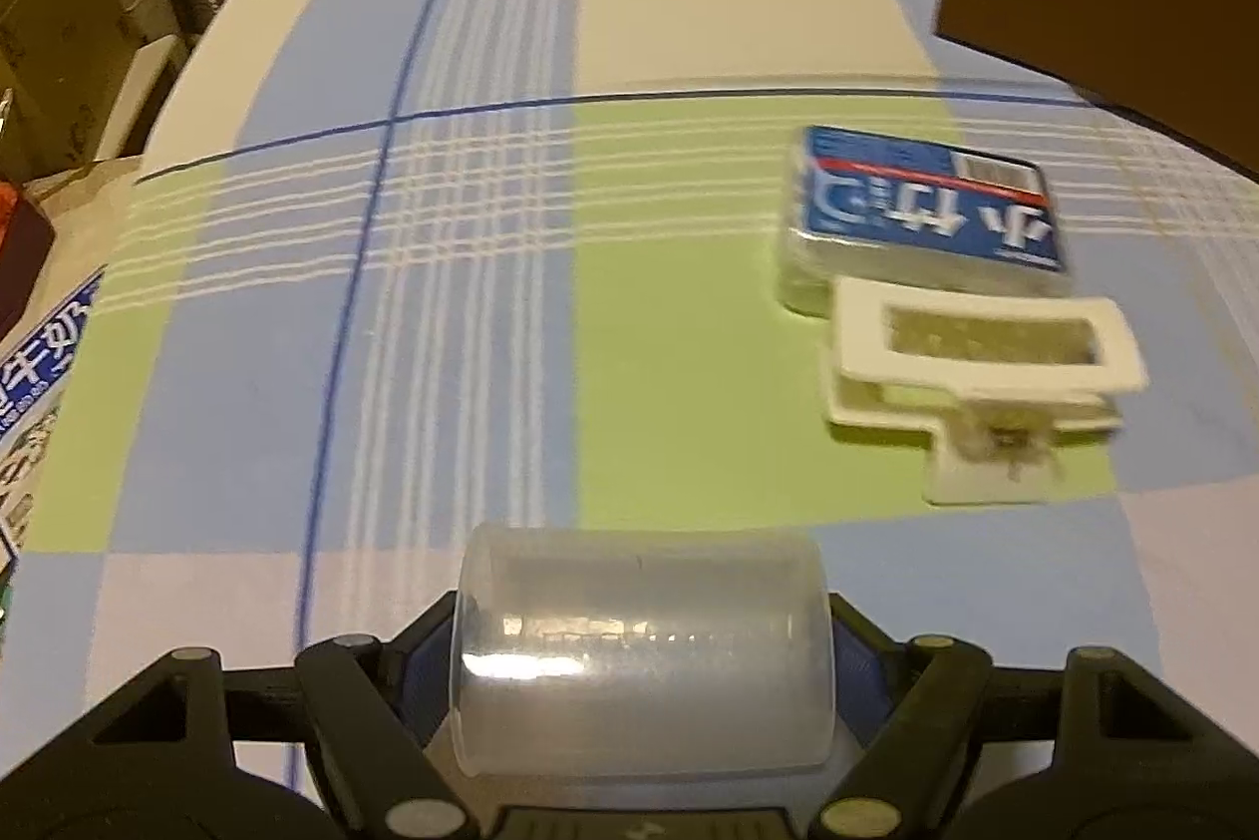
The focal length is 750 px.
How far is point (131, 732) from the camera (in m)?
0.069
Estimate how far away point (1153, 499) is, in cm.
17.3
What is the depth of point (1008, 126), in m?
0.247
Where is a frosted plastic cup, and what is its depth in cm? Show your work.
Position in the image: (605, 653)
Edge pixels: (452, 649), (833, 656)
Size in the image = √((833 - 452)² + (656 - 649)²) = 381 px
Real size ≈ 6.7 cm
Distance = focal length × real size / size in the image = 750 × 6.7 / 381 = 13.2 cm
